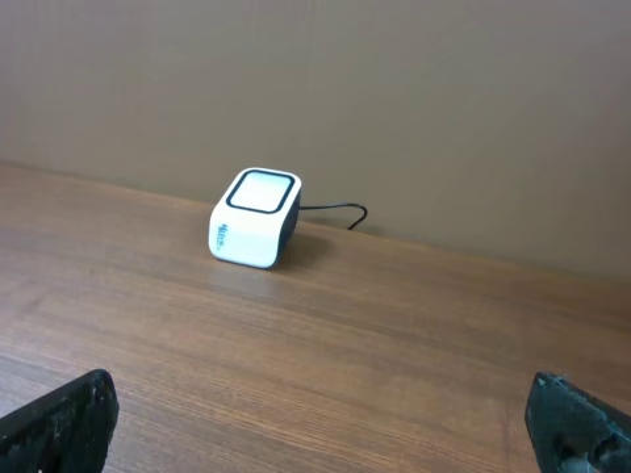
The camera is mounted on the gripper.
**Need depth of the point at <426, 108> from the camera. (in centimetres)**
That's 57.5 centimetres.

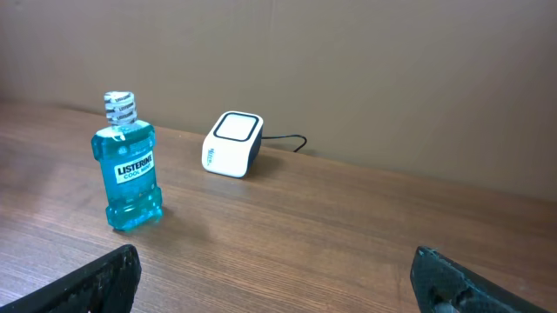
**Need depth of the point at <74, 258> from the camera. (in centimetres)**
That's 31.8 centimetres.

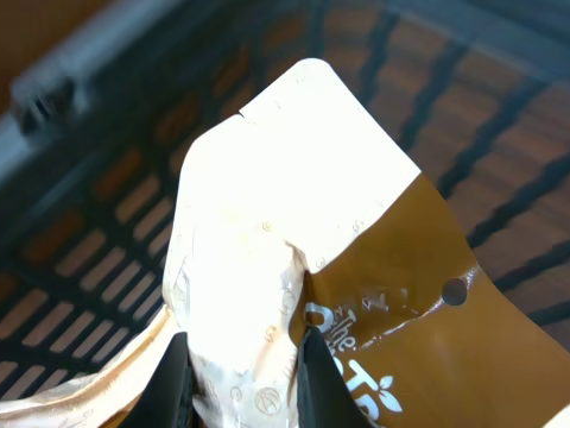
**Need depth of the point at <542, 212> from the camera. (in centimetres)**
That's 22.0 centimetres.

